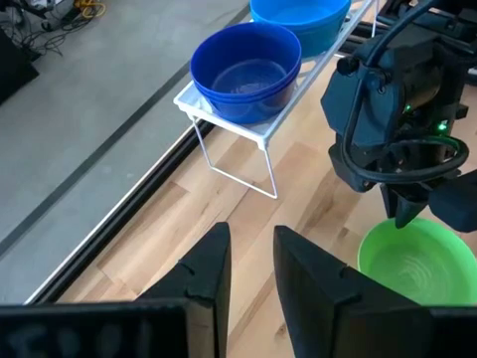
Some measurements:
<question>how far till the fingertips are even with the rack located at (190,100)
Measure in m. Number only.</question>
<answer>0.309</answer>
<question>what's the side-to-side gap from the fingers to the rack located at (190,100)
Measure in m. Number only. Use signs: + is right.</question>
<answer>-0.054</answer>
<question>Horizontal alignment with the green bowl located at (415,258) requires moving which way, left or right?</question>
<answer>right</answer>
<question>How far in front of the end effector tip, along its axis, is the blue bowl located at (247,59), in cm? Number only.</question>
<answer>33.1</answer>
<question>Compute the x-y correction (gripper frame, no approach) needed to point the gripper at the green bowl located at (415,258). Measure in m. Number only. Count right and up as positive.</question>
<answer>0.219, -0.163</answer>
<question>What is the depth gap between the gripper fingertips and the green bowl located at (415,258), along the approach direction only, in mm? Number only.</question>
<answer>236</answer>
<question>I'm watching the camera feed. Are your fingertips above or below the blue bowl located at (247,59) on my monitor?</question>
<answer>Below</answer>
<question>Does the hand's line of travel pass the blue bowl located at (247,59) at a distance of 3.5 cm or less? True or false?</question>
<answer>False</answer>
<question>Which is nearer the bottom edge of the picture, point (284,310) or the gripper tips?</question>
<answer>Point (284,310)</answer>
